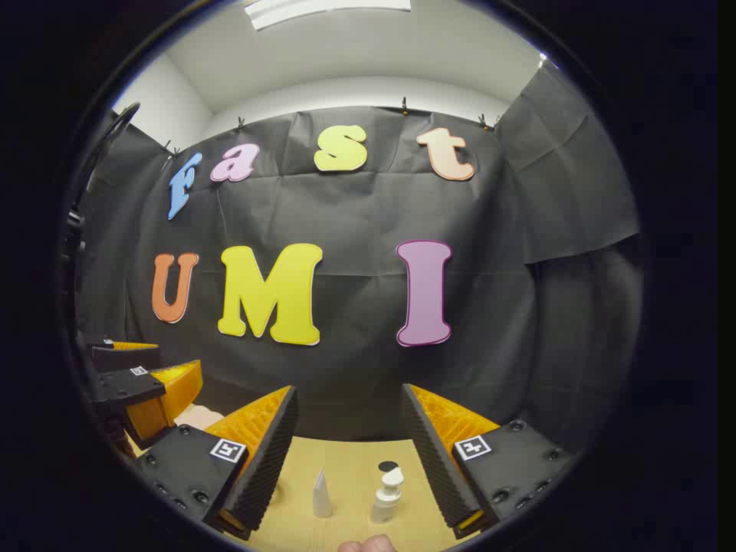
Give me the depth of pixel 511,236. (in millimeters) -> 764 millimeters, roughly.
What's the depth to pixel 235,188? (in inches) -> It's 31.1 inches away.
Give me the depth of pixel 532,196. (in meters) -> The depth is 0.751 meters.
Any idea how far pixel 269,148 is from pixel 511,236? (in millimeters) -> I'd say 959 millimeters.
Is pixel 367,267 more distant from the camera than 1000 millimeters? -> no
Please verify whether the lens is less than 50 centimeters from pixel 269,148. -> no
